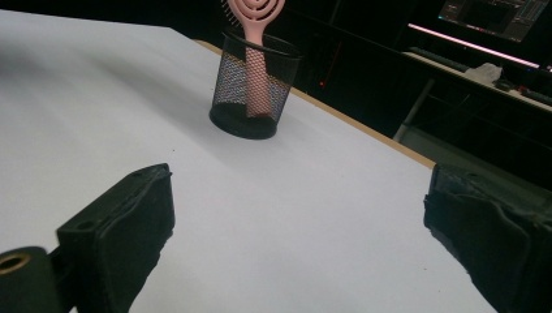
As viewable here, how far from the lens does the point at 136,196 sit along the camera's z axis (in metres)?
0.070

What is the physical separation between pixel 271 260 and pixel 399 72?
1683mm

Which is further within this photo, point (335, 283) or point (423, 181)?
point (423, 181)

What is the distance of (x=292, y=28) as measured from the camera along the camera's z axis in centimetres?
160.8

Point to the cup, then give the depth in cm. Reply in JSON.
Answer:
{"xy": [227, 85], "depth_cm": 29.4}

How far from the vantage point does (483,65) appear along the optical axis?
109.8 cm

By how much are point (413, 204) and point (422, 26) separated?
147.9cm

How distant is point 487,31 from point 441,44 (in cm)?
18.6

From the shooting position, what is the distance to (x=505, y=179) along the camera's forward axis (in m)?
1.426

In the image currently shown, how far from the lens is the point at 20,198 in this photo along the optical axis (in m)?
0.167

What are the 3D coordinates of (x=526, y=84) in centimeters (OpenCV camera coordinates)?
(115.8, -33.7, 128.9)

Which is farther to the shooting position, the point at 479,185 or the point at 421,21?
the point at 421,21

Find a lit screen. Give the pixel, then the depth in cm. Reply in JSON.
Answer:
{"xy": [495, 12], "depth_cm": 127.7}

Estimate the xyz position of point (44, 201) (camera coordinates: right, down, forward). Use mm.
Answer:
(-139, 27, 170)

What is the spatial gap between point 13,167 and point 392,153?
410mm

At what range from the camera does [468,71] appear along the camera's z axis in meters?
1.118

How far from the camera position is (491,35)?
1310 millimetres

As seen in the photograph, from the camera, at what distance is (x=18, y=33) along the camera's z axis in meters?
0.363

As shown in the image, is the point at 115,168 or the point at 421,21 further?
the point at 421,21
